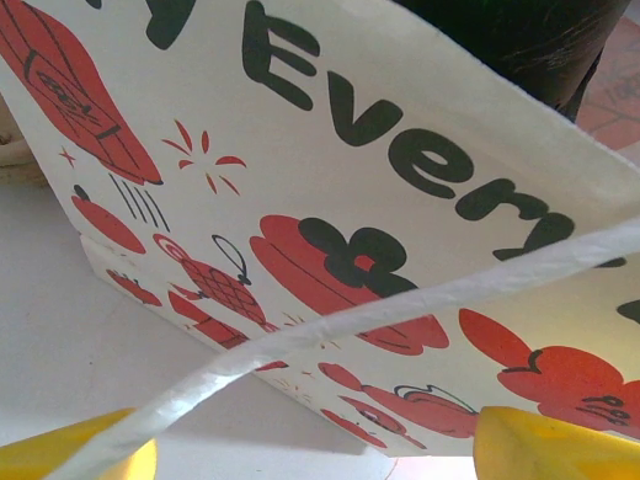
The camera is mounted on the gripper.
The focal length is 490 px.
| the surface at (192, 79) vs the surface at (508, 131) nearer | surface at (508, 131) |
| dist the surface at (316, 220) to the surface at (192, 79) (centimetres) | 4.0 |
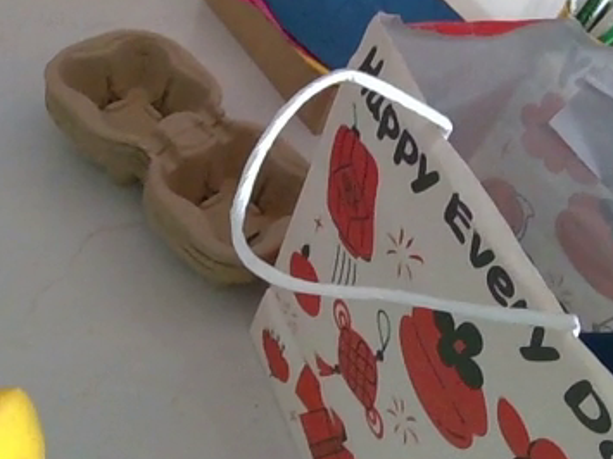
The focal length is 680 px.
| the surface at (132, 2) vs the surface at (567, 47) nearer | surface at (567, 47) |
| dist the surface at (553, 377) to the surface at (132, 2) (centimetres) | 55.4 |
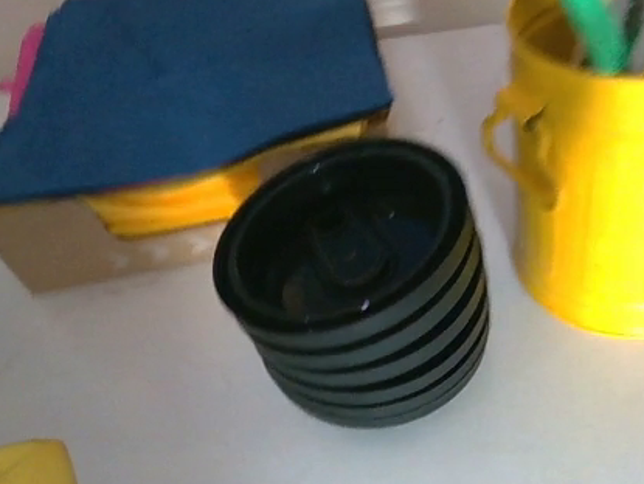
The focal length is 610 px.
| the surface at (536, 449) vs the surface at (168, 348) nearer | surface at (536, 449) |
| dist the surface at (536, 449) to the surface at (258, 76) (centimetres) | 21.4 |
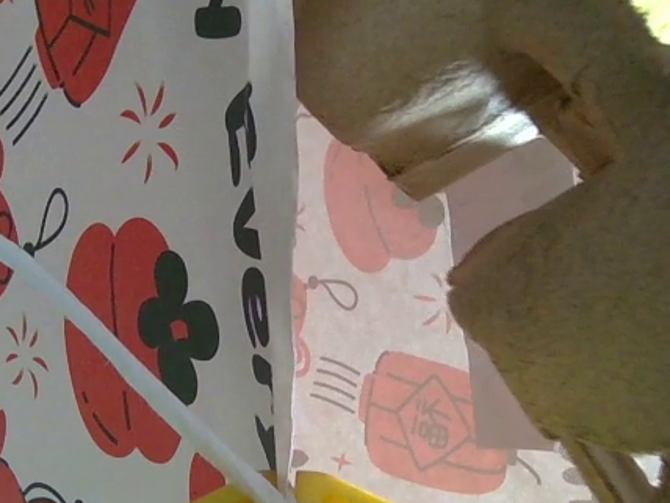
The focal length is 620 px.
| the surface at (49, 54) vs the surface at (205, 331) nearer | surface at (205, 331) |
| dist the surface at (49, 54) to the surface at (664, 144) (centimetres) | 13.5 |
